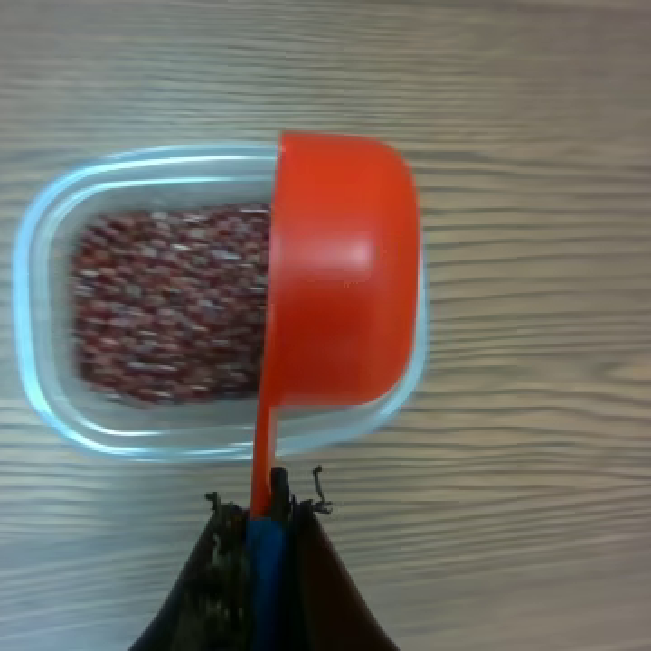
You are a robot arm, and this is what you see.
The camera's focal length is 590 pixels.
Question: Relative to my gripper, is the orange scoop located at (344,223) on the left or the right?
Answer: right

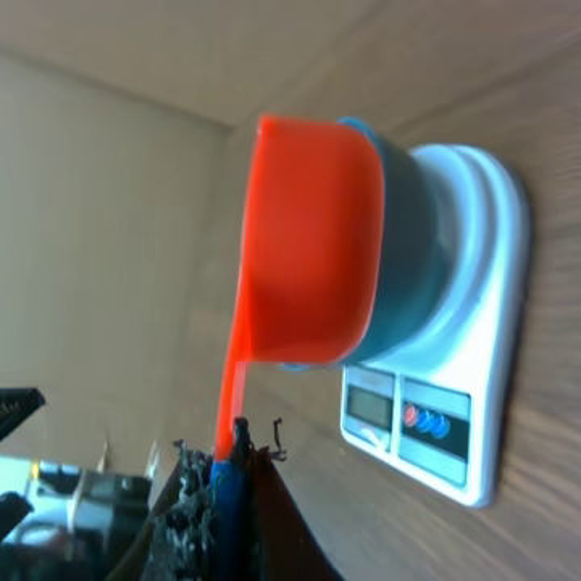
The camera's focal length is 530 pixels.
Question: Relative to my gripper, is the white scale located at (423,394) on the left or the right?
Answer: right

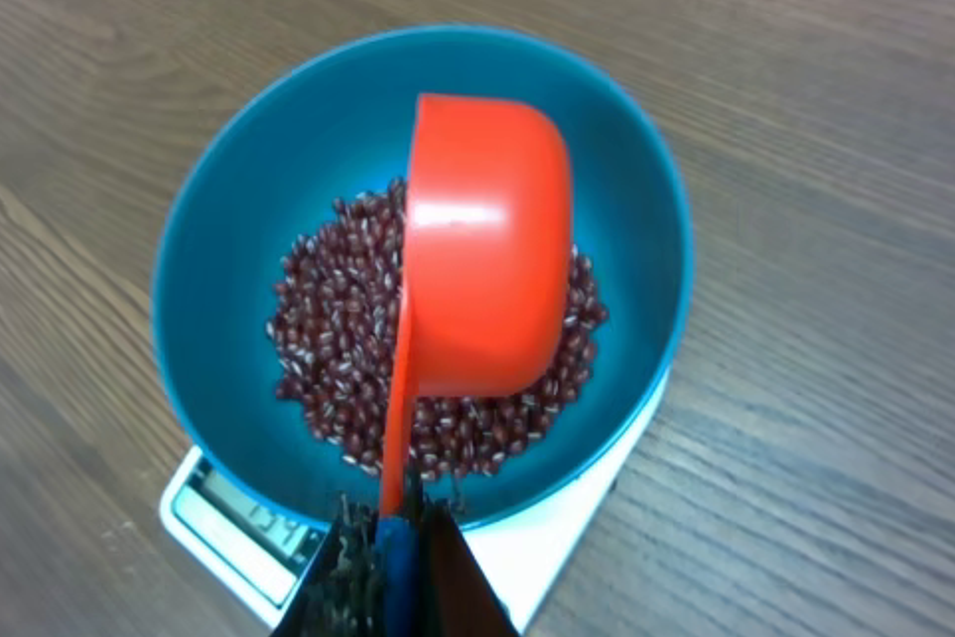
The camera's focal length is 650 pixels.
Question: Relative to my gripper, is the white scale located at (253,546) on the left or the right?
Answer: left

